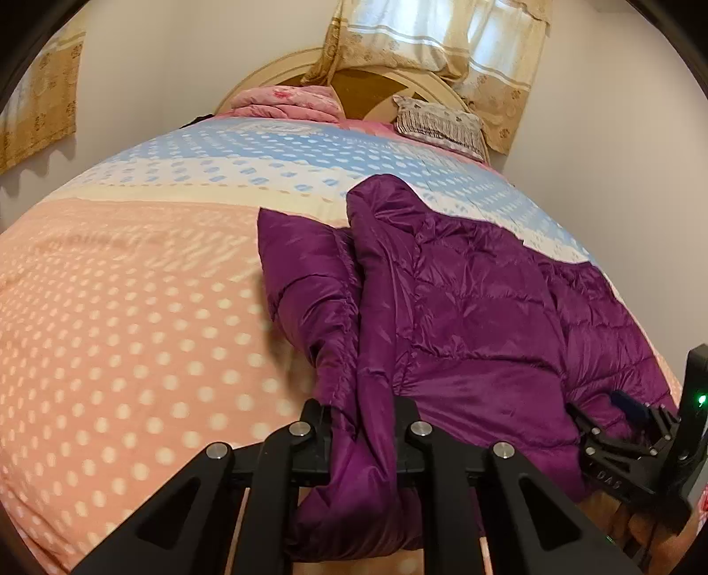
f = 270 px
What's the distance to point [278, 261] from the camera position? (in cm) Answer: Close to 16.2 cm.
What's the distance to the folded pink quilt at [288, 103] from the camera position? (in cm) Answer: Close to 100.4 cm.
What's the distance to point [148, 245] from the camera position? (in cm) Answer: Close to 21.2 cm.
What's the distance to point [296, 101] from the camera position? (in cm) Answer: Close to 101.1 cm.
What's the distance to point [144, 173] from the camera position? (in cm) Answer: Close to 35.3 cm.
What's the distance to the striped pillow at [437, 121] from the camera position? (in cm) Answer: Close to 124.4 cm.
